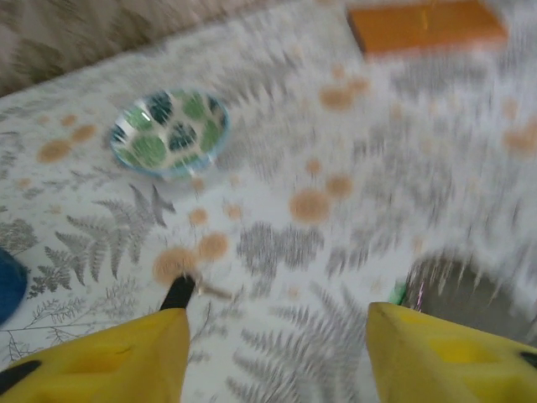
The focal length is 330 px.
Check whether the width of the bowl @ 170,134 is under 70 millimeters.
No
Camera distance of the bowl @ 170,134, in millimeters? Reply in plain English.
That's 390 millimeters.
